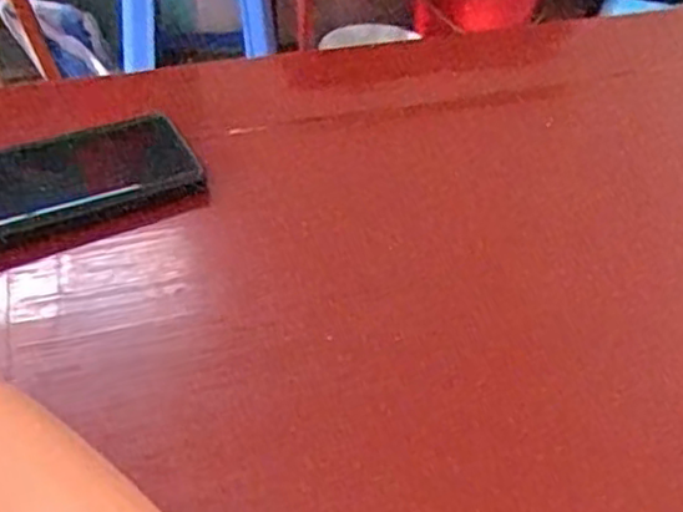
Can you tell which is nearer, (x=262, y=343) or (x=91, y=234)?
(x=91, y=234)

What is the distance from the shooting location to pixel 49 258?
447 millimetres

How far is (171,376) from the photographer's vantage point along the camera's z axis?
0.539 meters

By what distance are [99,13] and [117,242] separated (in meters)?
1.581

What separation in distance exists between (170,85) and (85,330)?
0.176 metres

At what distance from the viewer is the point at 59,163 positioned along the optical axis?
472mm

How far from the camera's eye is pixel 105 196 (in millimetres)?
455

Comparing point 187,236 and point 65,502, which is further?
point 187,236

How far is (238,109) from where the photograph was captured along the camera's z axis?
0.531m

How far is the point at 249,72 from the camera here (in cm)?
54.7

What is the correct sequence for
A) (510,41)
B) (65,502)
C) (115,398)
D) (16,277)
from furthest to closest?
(510,41) → (115,398) → (16,277) → (65,502)

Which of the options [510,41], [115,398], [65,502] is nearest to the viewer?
[65,502]

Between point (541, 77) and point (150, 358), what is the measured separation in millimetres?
335

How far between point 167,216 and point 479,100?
238 mm

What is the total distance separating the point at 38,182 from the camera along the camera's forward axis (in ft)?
1.499

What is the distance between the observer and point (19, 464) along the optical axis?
272 millimetres

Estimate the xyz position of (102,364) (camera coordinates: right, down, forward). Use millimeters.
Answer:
(-146, 66, 516)

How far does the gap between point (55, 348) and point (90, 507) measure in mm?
244

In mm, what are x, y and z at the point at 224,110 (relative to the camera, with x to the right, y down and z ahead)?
(-75, -95, 535)

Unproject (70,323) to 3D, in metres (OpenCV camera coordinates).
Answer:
(-0.157, 0.039, 0.488)

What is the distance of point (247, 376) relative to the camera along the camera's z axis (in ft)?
1.834

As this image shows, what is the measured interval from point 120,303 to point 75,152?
9.1 centimetres

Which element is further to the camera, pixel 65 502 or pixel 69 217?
pixel 69 217
